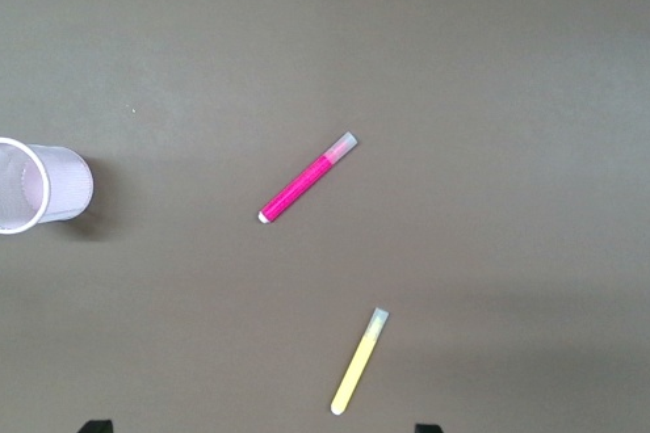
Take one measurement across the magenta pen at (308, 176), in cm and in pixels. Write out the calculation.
True span ~ 13.6 cm
Opposite edges: (260, 221), (354, 136)
Span in pixels = sqrt((354 - 260)**2 + (221 - 136)**2) = 127 px
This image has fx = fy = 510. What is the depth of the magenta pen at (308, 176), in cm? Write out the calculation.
Distance = focal length * true span / span in pixels = 510 * 13.6 / 127 = 54.6 cm
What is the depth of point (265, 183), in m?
0.560
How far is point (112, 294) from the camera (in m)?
0.589
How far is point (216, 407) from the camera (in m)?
0.602
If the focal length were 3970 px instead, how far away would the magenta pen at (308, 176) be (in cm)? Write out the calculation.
Distance = focal length * true span / span in pixels = 3970 * 13.6 / 127 = 425.1 cm
